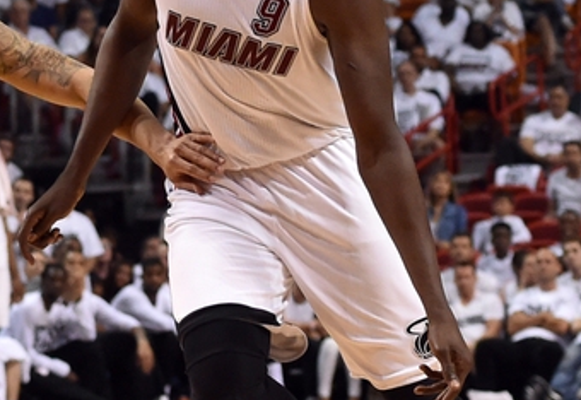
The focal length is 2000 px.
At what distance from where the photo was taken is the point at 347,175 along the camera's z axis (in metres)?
5.23

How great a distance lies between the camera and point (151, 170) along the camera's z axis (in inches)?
715

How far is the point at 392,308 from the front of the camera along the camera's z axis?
504 cm

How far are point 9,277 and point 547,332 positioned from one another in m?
4.56

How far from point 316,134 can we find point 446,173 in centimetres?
1181

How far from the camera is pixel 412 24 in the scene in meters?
19.4

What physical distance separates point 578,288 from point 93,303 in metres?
3.72

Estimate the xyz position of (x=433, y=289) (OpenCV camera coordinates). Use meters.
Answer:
(0.34, 0.21, 4.75)

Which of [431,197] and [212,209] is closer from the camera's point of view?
[212,209]

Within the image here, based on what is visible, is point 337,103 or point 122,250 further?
point 122,250

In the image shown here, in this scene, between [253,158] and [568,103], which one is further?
[568,103]

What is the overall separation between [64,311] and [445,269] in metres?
3.50

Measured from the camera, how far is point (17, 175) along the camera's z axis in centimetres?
1600

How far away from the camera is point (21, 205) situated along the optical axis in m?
14.6

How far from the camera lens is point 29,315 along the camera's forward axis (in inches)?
565

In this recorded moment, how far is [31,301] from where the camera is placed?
47.1 ft

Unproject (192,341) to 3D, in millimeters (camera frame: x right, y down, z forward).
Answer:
(-248, 357, 5049)

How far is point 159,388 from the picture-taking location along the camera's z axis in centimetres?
1479

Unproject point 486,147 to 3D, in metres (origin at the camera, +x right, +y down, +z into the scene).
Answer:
(1.83, -0.49, 18.93)

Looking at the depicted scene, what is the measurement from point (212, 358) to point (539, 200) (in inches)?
507

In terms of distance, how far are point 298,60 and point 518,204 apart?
1267 centimetres
